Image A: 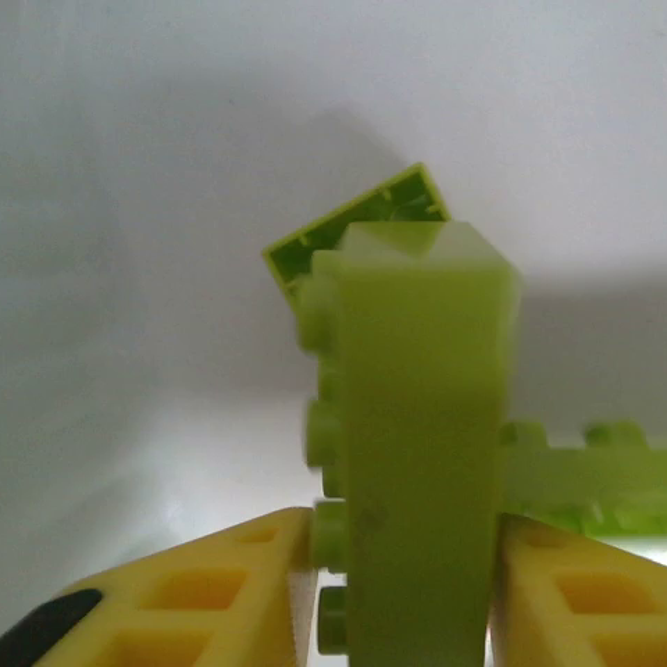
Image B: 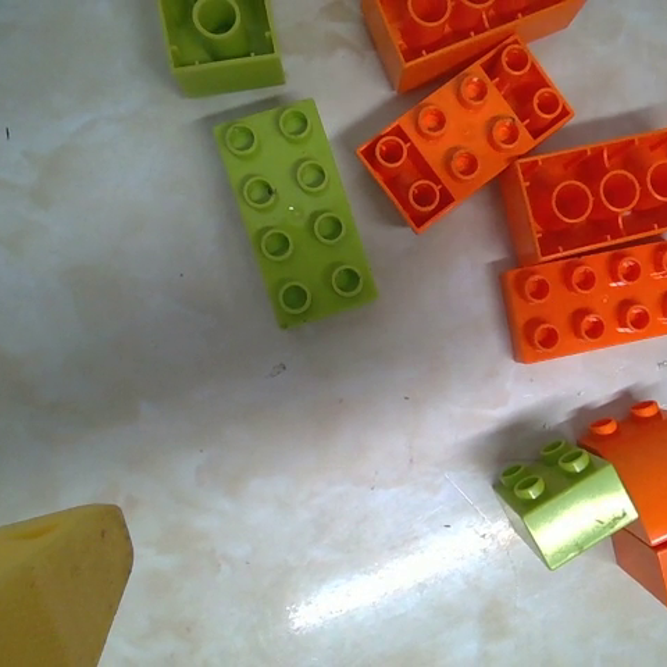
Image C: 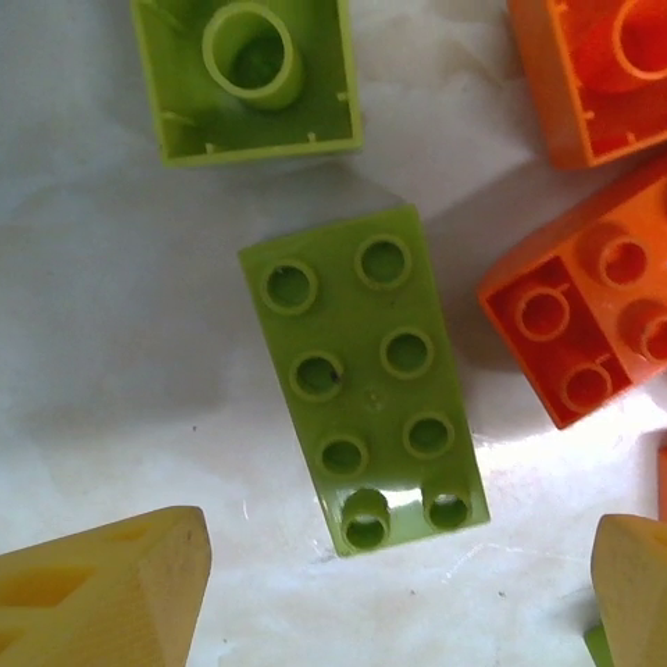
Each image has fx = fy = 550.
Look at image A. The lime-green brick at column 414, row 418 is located 3.9 centimetres from the end effector's fingertips.
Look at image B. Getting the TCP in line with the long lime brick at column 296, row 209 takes 3.2 centimetres left and 3.5 centimetres up.
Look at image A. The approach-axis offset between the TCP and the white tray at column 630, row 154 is 4.2 centimetres.
